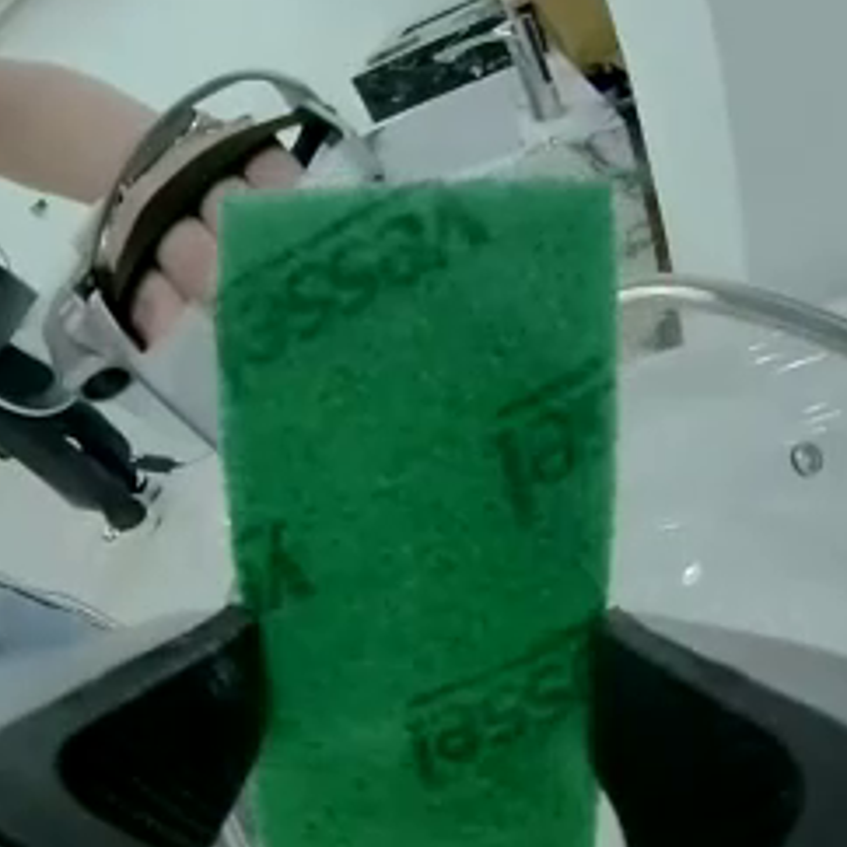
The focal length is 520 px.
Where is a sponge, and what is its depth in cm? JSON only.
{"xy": [418, 344], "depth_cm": 7.9}
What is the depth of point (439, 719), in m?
0.08
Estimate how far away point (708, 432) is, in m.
0.25
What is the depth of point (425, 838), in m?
0.08
